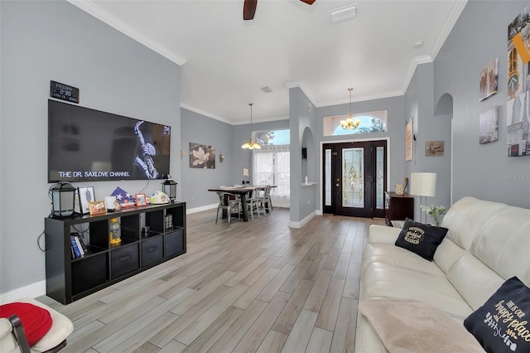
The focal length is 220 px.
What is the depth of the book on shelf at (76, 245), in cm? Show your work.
Edge pixels: (73, 234), (78, 258)
Physical size: about 24.1 cm
Apparent size = sqrt((78 - 73)^2 + (258 - 234)^2) = 25 px
Depth = focal length * physical size / apparent size = 220 * 24.1 / 25 = 212.1 cm
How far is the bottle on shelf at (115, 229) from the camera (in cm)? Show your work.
Edge pixels: (114, 217), (115, 245)
Physical size: about 34.4 cm
Apparent size = sqrt((115 - 114)^2 + (245 - 217)^2) = 28 px
Depth = focal length * physical size / apparent size = 220 * 34.4 / 28 = 270.3 cm
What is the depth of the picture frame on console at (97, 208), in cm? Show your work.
Edge pixels: (89, 208), (106, 208)
Physical size: about 19.8 cm
Apparent size = 106 - 89 = 17 px
Depth = focal length * physical size / apparent size = 220 * 19.8 / 17 = 256.2 cm
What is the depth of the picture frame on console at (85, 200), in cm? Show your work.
Edge pixels: (84, 186), (88, 213)
Physical size: about 30.7 cm
Apparent size = sqrt((88 - 84)^2 + (213 - 186)^2) = 27 px
Depth = focal length * physical size / apparent size = 220 * 30.7 / 27 = 250.1 cm
